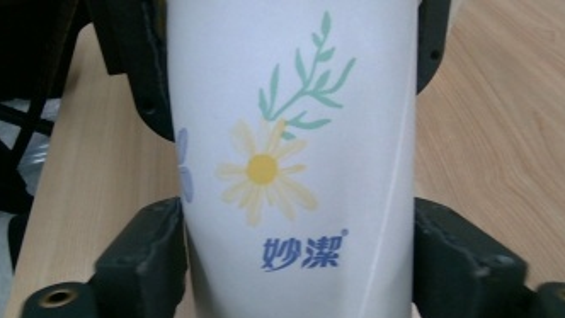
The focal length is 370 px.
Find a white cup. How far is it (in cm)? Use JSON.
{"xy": [293, 72], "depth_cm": 6.2}
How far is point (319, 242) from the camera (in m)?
0.069
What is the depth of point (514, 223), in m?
0.201
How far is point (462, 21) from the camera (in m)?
0.317
